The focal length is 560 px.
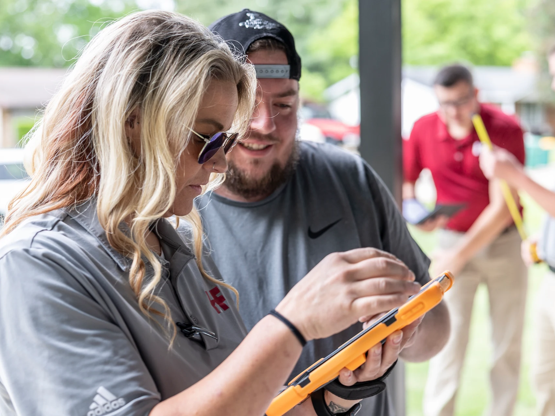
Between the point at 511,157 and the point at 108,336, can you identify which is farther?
the point at 511,157

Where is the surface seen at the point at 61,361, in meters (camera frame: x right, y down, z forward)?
(-0.27, 0.19, 0.68)

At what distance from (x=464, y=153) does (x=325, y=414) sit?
2.46 metres

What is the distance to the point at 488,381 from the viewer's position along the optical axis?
137 inches

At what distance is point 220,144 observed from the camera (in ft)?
2.99

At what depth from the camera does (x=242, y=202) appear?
1362 millimetres

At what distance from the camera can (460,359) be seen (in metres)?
3.07

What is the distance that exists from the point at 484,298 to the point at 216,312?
226 inches

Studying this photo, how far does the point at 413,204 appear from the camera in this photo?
2909 millimetres

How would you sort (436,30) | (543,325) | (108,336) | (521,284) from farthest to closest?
(436,30) > (521,284) > (543,325) > (108,336)

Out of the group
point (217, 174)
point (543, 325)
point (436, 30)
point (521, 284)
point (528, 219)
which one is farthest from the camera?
point (436, 30)

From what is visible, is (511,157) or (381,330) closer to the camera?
(381,330)

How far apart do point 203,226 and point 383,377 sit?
553 mm

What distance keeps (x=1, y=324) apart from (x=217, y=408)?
288mm

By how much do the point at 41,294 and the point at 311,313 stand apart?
34cm

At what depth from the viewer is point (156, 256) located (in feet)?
2.97

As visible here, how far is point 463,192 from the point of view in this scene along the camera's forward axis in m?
3.27

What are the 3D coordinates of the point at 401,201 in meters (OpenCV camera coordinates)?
(0.47, -0.03, 2.13)

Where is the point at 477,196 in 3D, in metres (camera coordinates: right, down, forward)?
(1.15, -0.07, 3.25)

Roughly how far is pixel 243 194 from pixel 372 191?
0.32 metres

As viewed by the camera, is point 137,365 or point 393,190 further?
point 393,190

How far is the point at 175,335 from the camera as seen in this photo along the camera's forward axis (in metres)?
0.83

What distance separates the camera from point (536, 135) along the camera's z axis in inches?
452
